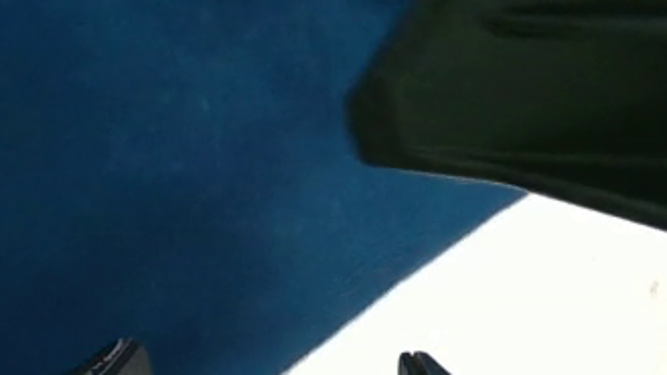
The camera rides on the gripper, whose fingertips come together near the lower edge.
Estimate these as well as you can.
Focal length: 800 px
(1) How far does the hand need to go straight ahead to be even with the blue cloth near (x=9, y=51)?
[A] 24 mm
[B] 12 mm
[C] 98 mm
[D] 49 mm
Solution: [D]
(2) Could you work out how far sideways the hand must move to line up with the blue cloth near (x=9, y=51)?
[A] 51 mm to the left
[B] 51 mm to the right
Solution: [A]
